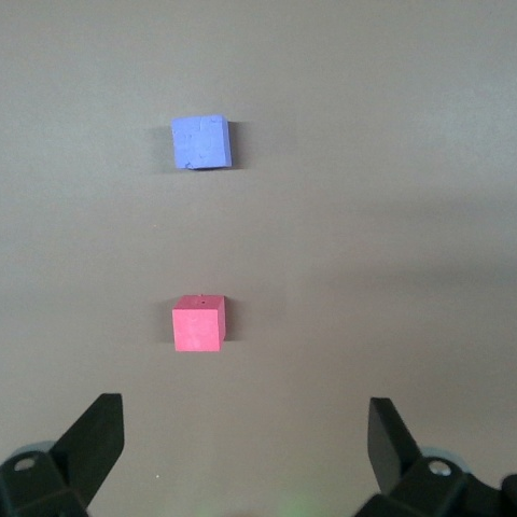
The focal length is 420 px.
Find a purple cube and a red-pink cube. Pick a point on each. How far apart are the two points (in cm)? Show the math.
Purple cube: at (201, 142), depth: about 49.6 cm
Red-pink cube: at (198, 323), depth: about 54.6 cm
Difference in the image plane: about 22.3 cm
Depth difference = 54.6 - 49.6 = 5.0 cm
Distance = sqrt(difference in the image plane^2 + depth difference^2) = sqrt(22.3^2 + 5.0^2) = 22.9 cm
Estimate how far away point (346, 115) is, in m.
0.540
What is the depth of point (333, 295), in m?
0.592
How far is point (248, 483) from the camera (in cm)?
66.2
